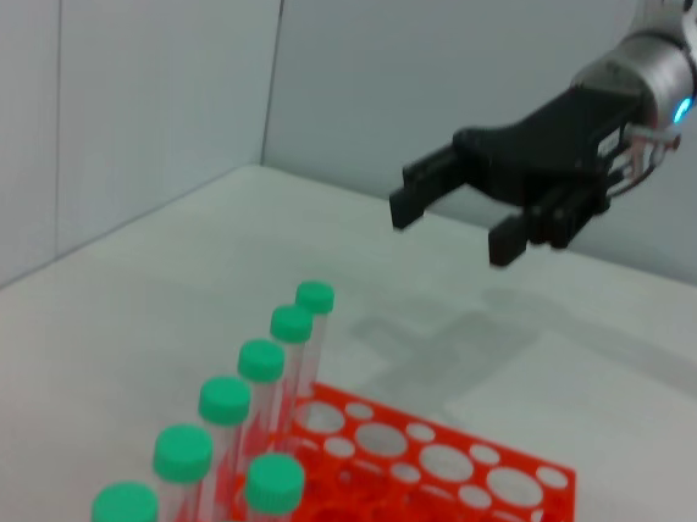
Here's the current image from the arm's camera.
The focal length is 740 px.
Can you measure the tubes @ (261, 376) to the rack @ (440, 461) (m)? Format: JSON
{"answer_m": 0.189}

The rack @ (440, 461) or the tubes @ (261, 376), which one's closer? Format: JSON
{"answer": "tubes"}

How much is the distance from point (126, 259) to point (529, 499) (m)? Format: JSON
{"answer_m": 0.388}

